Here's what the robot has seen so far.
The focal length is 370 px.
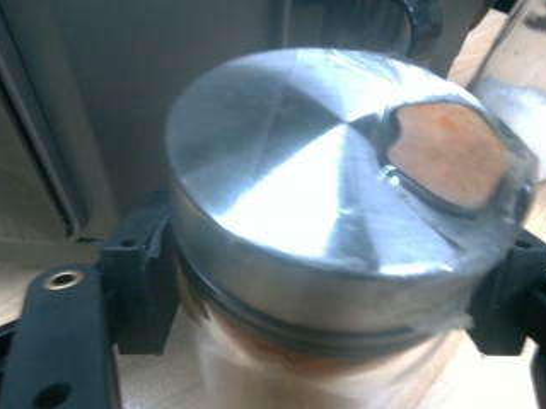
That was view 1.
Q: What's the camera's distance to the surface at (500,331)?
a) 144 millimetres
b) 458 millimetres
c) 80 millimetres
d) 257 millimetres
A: c
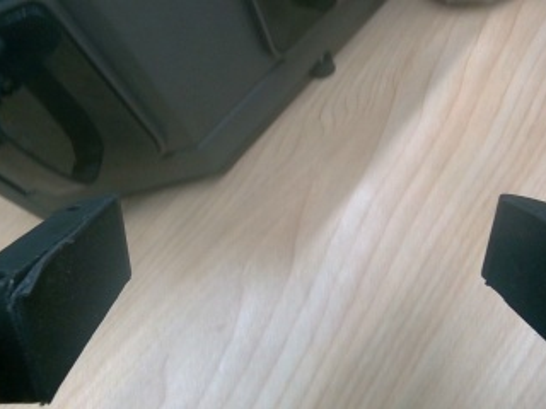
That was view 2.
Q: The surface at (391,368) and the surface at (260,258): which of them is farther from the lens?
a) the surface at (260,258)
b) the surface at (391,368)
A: a
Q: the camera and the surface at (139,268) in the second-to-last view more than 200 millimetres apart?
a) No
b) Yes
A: a
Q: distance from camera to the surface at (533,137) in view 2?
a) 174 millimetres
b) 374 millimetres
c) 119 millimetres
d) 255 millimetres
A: a
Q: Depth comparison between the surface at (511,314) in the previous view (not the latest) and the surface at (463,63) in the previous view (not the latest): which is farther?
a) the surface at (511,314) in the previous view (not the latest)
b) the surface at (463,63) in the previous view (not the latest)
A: b
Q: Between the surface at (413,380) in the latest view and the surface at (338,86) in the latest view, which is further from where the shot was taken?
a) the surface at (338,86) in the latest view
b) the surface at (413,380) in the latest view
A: a
